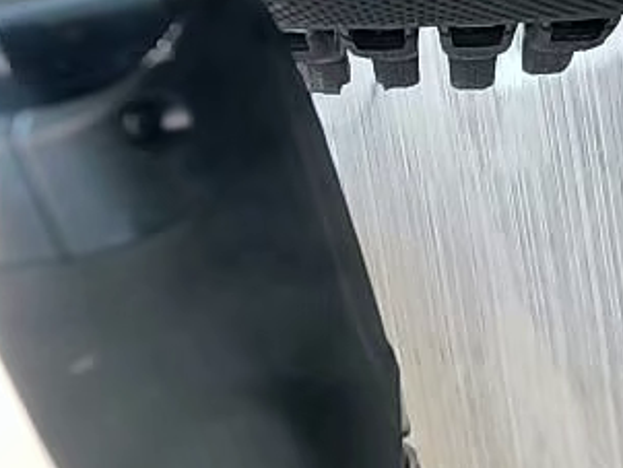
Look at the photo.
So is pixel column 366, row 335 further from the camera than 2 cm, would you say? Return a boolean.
True
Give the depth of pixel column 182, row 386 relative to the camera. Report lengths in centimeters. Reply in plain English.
Looks like 4.6 cm.
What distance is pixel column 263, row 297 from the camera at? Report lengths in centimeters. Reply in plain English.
Roughly 4.5 cm.
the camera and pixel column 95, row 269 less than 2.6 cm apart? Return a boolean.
False
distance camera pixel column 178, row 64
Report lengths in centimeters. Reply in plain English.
Estimated at 4.1 cm.
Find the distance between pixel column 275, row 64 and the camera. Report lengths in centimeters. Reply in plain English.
Somewhere near 4.6 cm.
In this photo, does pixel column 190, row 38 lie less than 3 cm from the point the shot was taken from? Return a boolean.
False
